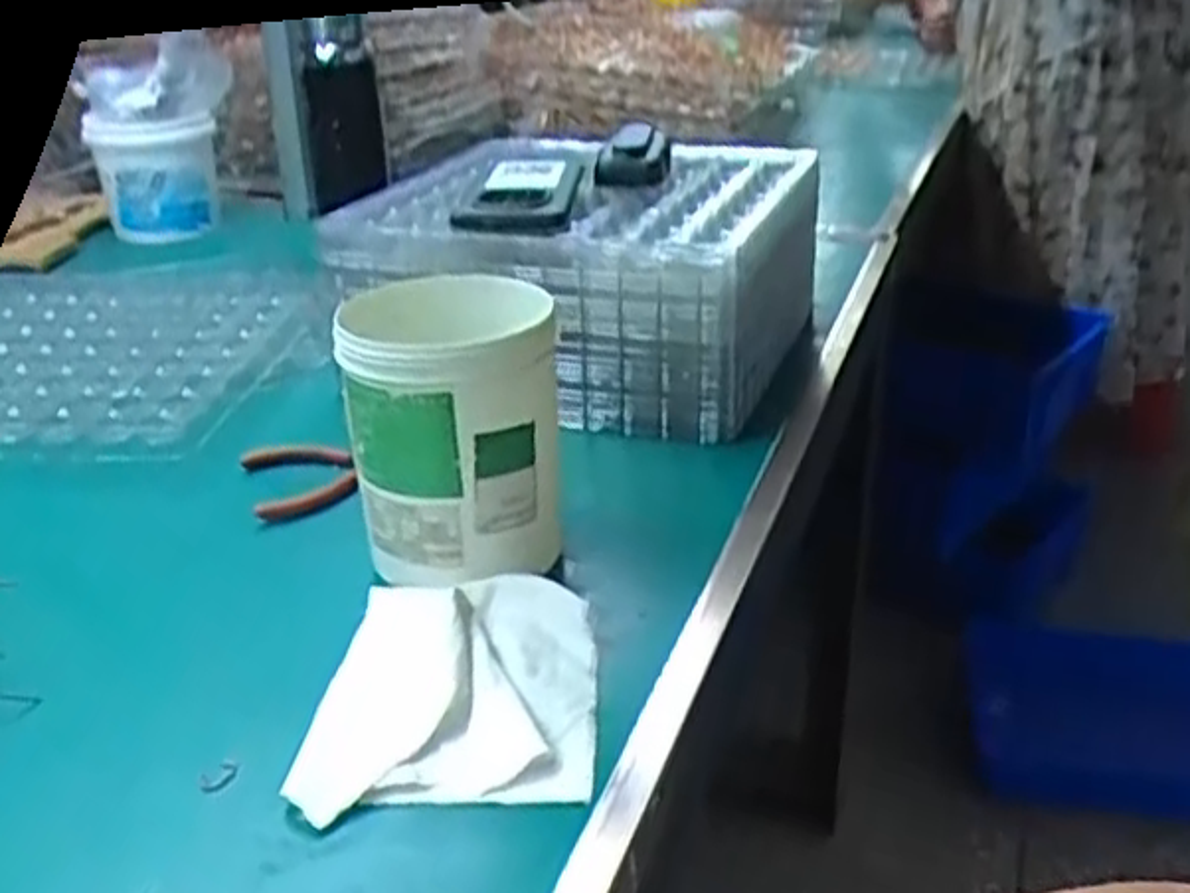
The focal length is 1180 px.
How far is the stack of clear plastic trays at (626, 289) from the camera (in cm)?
87.2
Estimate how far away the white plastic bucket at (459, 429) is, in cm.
59.9
